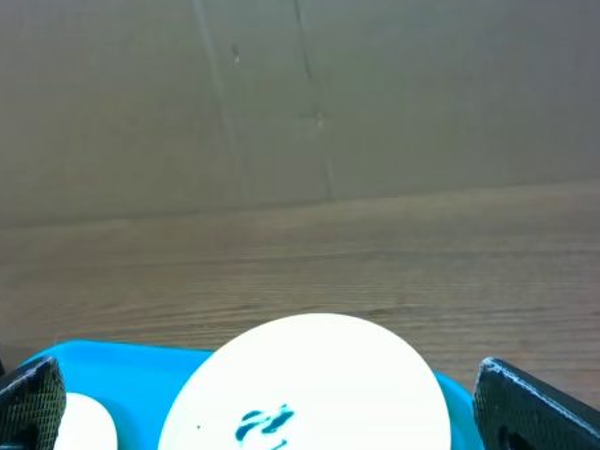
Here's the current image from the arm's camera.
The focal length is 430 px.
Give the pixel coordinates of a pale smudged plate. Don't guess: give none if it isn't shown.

(309, 382)

